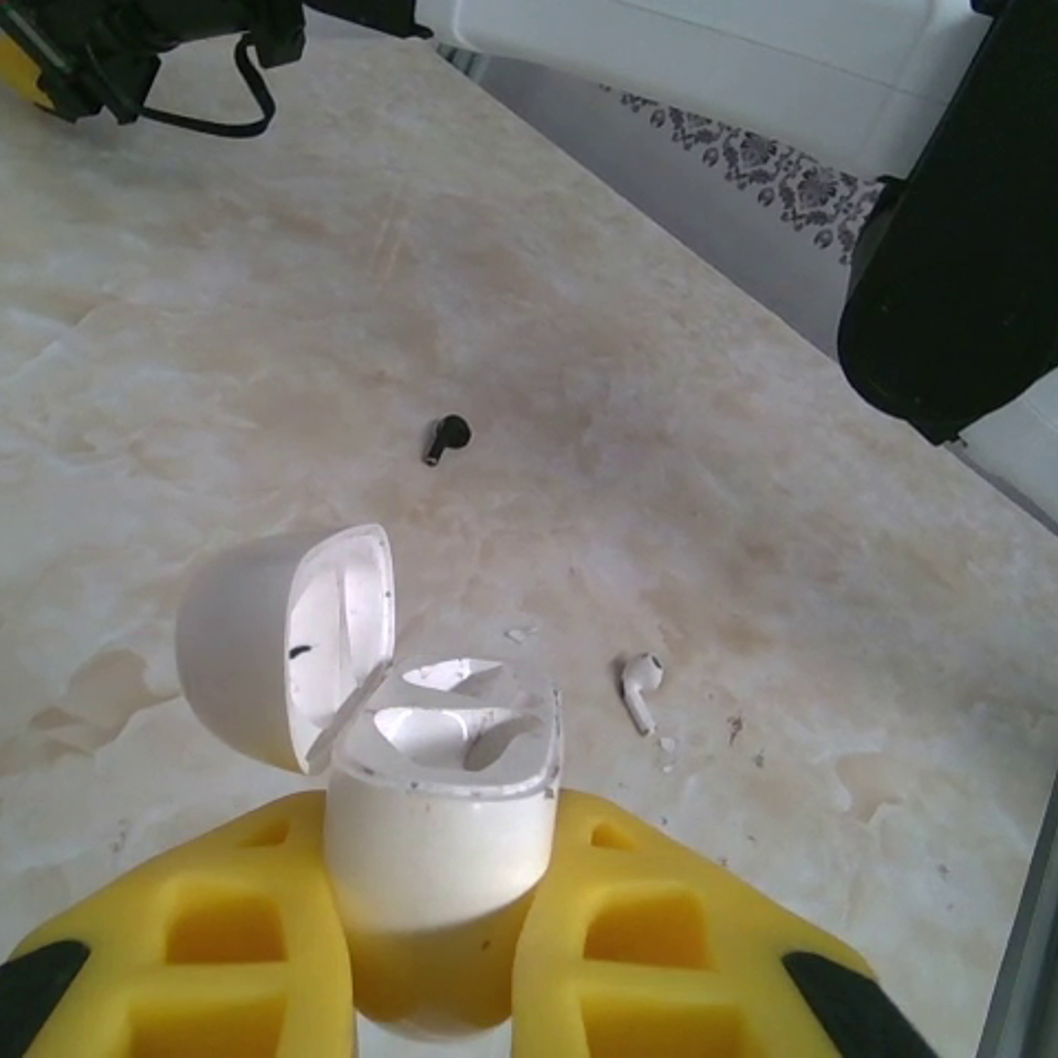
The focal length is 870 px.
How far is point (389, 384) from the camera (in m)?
0.429
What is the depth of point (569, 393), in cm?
48.4
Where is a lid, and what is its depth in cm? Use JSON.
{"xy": [287, 618], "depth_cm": 7.7}
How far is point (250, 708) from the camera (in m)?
0.079
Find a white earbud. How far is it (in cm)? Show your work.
Pixel: (644, 673)
Endpoints: (642, 655), (642, 735)
Apparent size = 735 − 655 = 80 px
Actual size ≈ 3.1 cm
Distance from the camera = focal length × actual size / apparent size = 870 × 3.1 / 80 = 33.7 cm
